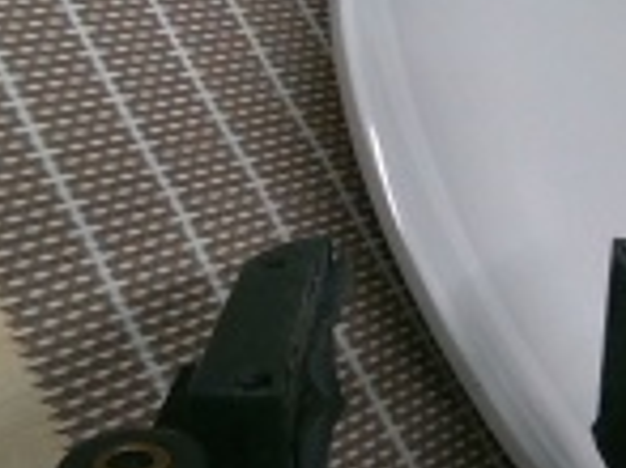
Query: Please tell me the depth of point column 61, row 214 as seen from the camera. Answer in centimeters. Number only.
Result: 11.4
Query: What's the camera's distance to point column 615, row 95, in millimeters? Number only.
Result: 173
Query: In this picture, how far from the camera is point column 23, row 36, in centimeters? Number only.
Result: 12.5
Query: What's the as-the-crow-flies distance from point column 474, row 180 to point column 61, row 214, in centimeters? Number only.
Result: 6.1
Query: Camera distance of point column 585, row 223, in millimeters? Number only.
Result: 149
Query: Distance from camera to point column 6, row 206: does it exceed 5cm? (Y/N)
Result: Y.
